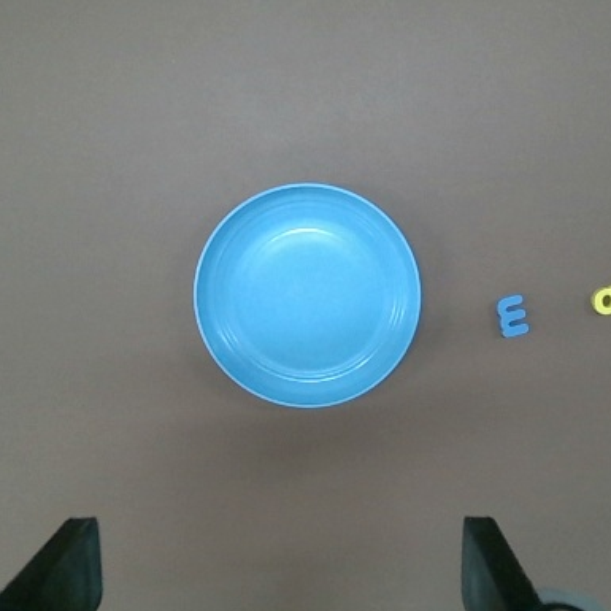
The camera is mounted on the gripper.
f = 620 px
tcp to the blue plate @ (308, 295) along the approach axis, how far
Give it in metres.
0.393
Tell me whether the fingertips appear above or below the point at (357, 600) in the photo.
above
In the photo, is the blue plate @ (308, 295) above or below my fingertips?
above
